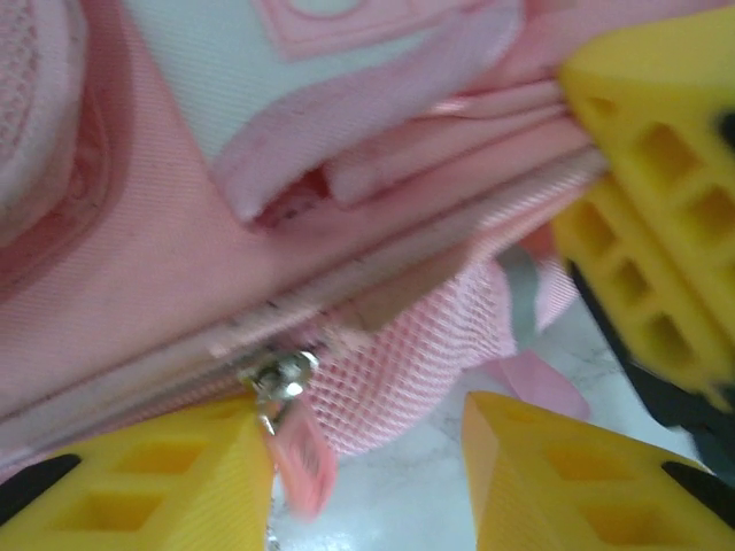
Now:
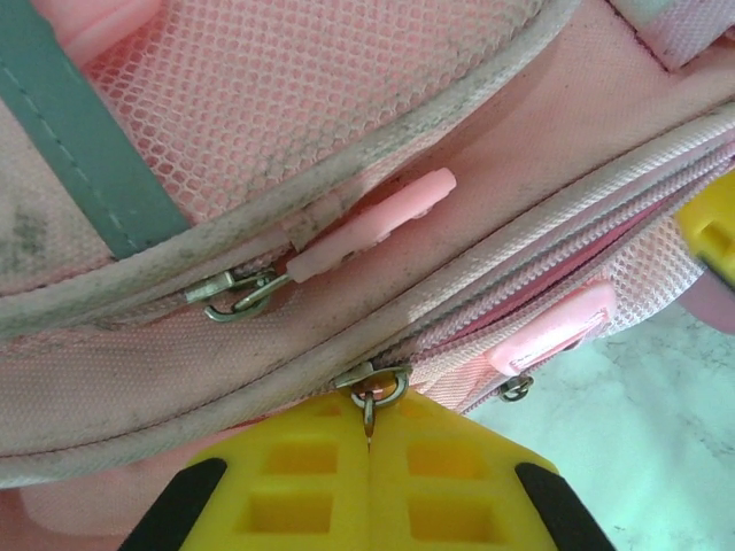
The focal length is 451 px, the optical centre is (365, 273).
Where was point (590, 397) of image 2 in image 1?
[422, 475]
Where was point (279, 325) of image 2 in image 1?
out of view
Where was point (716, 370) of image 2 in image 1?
hidden
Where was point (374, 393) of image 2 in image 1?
moved
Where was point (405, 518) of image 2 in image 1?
on the gripper
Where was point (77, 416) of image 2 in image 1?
out of view
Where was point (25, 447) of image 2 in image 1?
out of view
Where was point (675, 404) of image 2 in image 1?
hidden
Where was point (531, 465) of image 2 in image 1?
on the gripper
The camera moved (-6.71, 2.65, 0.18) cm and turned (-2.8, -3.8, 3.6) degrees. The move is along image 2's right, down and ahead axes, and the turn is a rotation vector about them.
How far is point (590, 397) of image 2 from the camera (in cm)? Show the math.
Same point in image 1: (422, 475)
Lens distortion: small
Corrected for the turn = (422, 475) rotated by (2.8, 3.8, -3.6) degrees = (463, 446)
Parallax in x = 463 - 590 = -127 px
Pixels from centre = 463 - 365 = 98 px
Depth = (focal length * move right - pixels from centre * move ahead) / parallax = (451 * (-6.71) - 98 * 0.18) / (-127) = (-3026.21 - 17.64) / (-127) = -3043.85 / (-127) = 24.0 cm
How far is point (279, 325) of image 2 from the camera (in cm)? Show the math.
Same point in image 1: out of view, so can't triangulate
Estimated depth ≈ 8.3 cm
